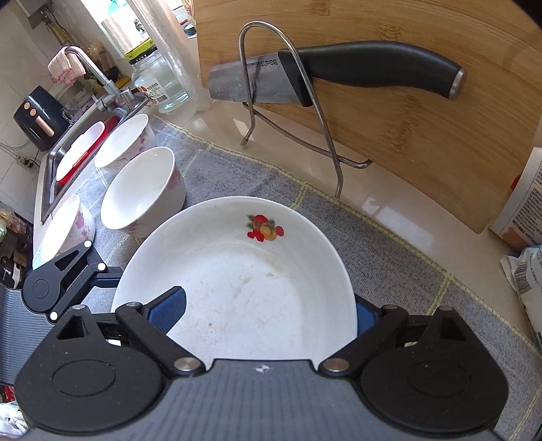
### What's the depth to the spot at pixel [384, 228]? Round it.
0.19 meters

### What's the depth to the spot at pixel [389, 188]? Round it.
0.20 meters

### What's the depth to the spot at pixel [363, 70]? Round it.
0.11 meters

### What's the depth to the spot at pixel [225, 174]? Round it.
0.27 meters

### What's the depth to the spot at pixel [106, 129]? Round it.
0.54 meters

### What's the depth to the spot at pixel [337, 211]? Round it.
0.21 meters

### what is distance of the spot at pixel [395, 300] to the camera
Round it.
0.16 meters

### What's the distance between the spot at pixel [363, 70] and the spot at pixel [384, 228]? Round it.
0.12 meters

